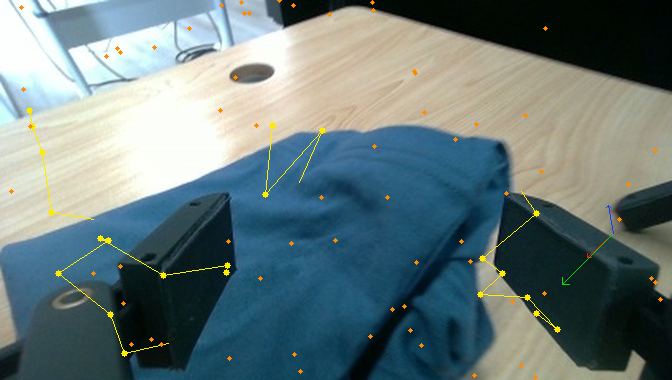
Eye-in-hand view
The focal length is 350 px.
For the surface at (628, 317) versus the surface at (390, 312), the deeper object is the surface at (390, 312).
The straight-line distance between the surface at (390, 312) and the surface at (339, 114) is 23 cm.
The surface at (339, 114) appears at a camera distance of 31 cm.
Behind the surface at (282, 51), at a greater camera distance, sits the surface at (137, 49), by 169 cm.
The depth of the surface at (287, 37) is 46 cm.
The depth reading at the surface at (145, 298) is 7 cm.
